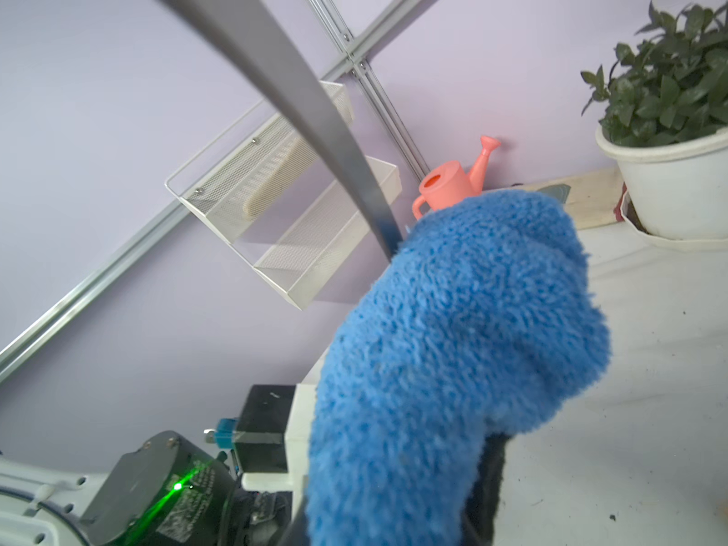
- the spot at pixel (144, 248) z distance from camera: 0.539 metres
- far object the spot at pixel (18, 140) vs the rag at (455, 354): the spot at pixel (18, 140)
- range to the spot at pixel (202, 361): 0.620 metres
